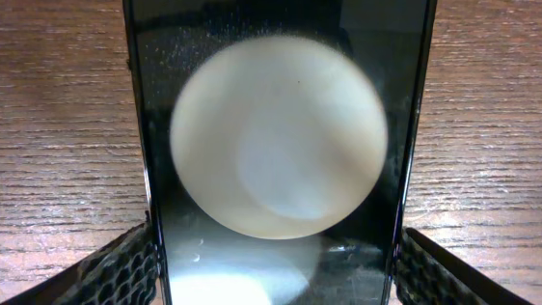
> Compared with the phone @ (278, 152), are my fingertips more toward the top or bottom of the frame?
bottom
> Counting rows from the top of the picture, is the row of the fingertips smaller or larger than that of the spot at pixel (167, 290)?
smaller
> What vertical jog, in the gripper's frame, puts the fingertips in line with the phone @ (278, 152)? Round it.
up 0.03 m
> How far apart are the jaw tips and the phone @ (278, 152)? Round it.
0.03 m
